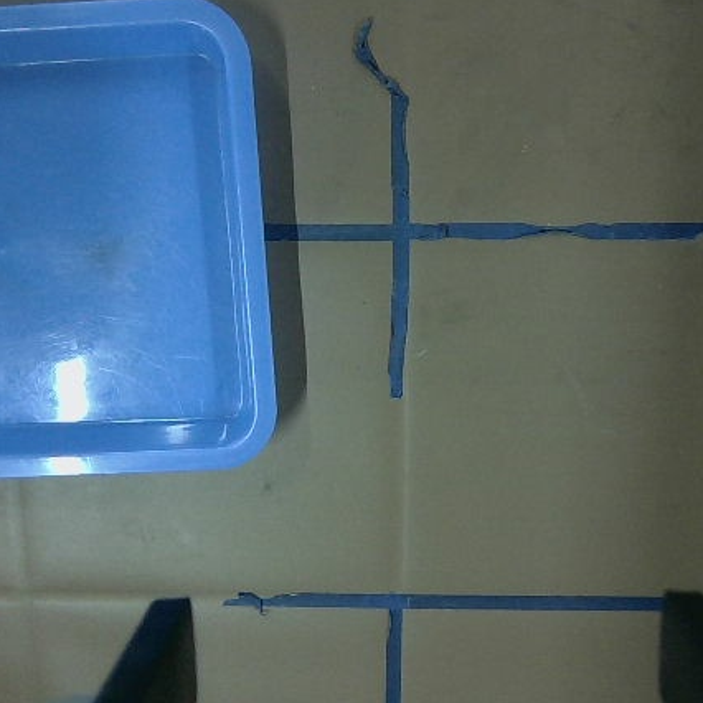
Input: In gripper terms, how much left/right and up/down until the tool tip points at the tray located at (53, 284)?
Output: 8.0 inches left, 2.1 inches up
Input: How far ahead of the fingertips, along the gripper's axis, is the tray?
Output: 12.4 inches
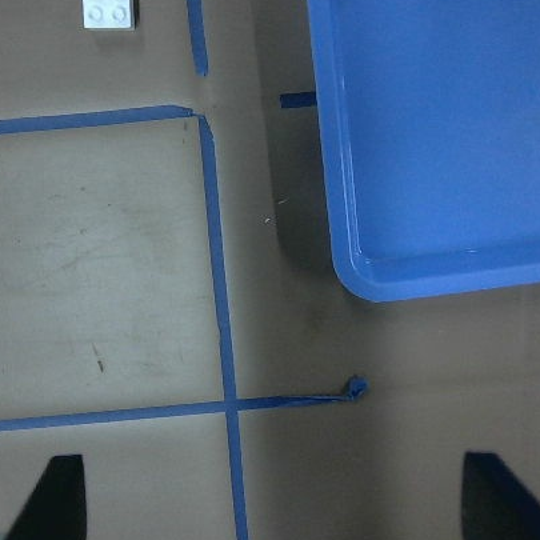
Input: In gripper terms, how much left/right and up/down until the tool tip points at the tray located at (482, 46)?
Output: 6.6 inches right, 6.4 inches up
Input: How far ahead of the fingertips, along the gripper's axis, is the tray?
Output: 12.0 inches
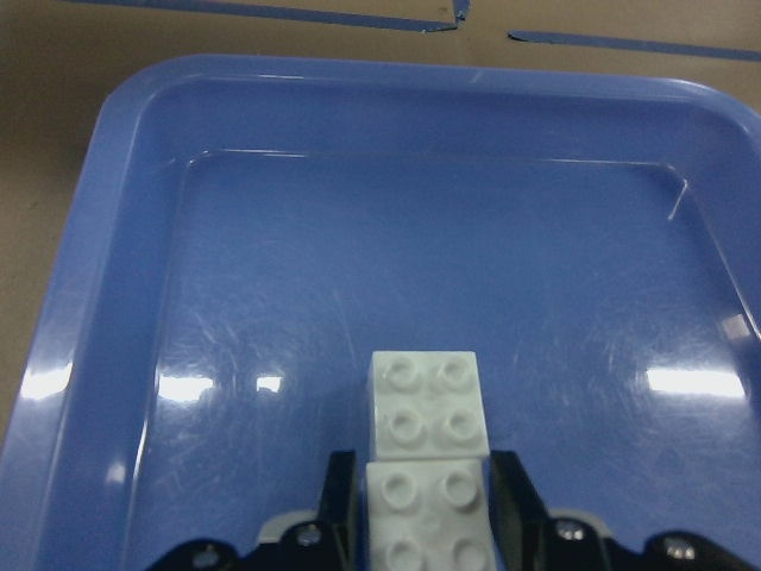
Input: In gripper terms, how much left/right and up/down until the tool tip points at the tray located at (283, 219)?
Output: 2.0 inches left, 3.0 inches up
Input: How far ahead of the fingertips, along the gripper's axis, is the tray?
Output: 2.5 inches
